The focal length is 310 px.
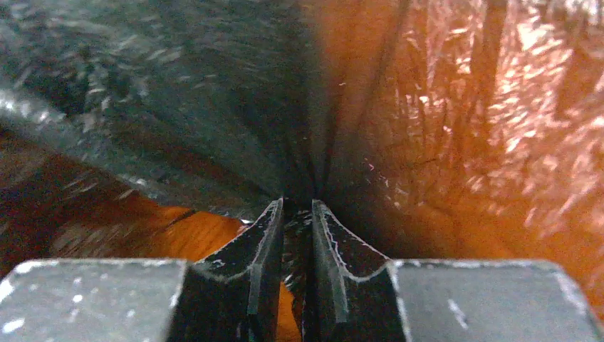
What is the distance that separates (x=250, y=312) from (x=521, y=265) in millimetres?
51

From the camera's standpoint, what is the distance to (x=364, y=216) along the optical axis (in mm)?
158

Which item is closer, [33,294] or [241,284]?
[33,294]

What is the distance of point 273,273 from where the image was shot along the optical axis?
109 mm

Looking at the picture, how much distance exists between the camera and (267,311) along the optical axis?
0.093 metres

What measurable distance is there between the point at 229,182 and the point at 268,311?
0.073 meters

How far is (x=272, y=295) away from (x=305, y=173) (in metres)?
0.066

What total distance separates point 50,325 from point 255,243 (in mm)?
63

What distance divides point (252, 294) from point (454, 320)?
48 millimetres

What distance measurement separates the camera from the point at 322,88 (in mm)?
163

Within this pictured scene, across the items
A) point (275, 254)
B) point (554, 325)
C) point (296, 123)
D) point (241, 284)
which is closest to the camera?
point (554, 325)

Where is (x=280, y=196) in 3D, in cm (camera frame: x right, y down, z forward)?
(-1.0, 1.2, 15.3)

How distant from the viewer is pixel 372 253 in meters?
0.083

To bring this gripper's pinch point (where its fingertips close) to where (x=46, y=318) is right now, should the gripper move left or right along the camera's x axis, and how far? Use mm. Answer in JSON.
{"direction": "left", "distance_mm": 23}

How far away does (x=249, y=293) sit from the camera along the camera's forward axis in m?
0.066

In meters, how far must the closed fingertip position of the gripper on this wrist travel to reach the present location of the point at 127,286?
0.119

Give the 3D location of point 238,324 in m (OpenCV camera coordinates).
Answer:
(-0.012, 0.029, 0.059)

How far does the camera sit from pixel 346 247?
3.43 inches

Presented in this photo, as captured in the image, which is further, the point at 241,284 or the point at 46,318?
the point at 241,284

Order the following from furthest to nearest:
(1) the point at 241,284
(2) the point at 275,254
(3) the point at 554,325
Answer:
(2) the point at 275,254, (1) the point at 241,284, (3) the point at 554,325

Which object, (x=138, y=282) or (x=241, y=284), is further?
(x=241, y=284)

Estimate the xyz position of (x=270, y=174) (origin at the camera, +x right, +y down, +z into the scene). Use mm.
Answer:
(-15, 1, 155)

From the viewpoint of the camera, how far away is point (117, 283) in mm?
32

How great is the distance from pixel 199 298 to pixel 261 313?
43mm

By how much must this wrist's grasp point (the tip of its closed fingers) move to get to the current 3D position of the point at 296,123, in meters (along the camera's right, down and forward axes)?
(0.000, -0.042, 0.010)

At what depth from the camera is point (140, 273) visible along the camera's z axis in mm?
33
